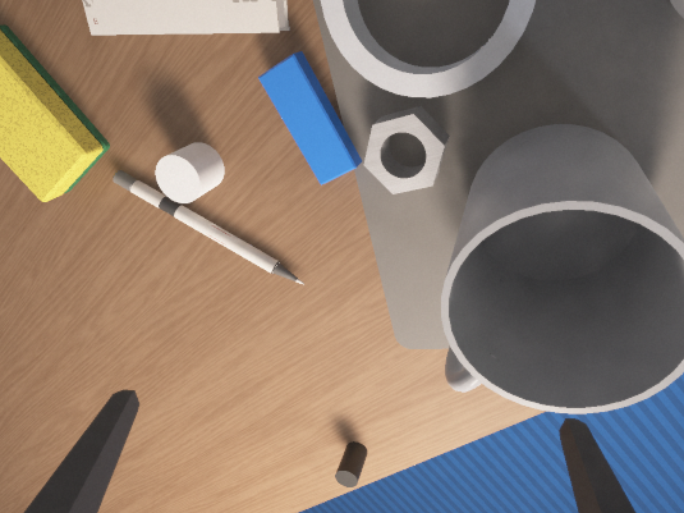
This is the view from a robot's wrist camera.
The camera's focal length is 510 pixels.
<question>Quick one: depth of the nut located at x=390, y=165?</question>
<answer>The nut located at x=390, y=165 sits about 279 mm away.</answer>
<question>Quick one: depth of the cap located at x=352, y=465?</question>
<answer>The cap located at x=352, y=465 sits about 385 mm away.</answer>
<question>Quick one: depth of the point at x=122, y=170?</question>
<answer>The point at x=122, y=170 sits about 350 mm away.</answer>
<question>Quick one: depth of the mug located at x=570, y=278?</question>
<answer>The mug located at x=570, y=278 sits about 283 mm away.</answer>
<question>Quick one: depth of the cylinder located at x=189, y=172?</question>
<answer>The cylinder located at x=189, y=172 sits about 302 mm away.</answer>
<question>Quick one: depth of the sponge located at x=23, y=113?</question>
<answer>The sponge located at x=23, y=113 sits about 325 mm away.</answer>
